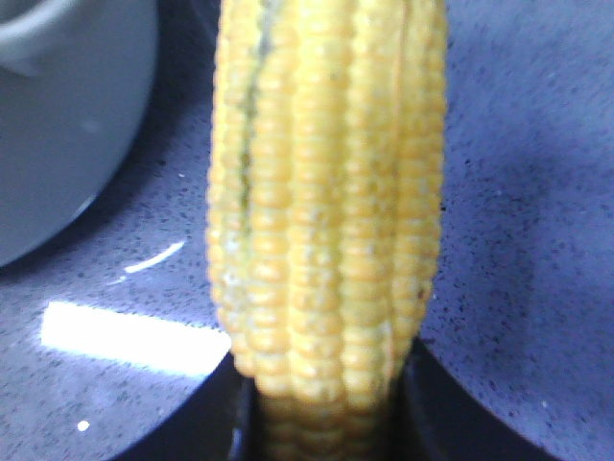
Which one's nearer, the spot at pixel x=404, y=333 or the spot at pixel x=76, y=105?
spot at pixel x=404, y=333
Tell me the distance from the camera to the spot at pixel x=523, y=214. Give it in meters.
0.234
At what distance from the camera does the spot at pixel x=498, y=323 appear (meters)?
0.230
How far does the camera sit from the spot at pixel x=248, y=57 (meters)?
0.082
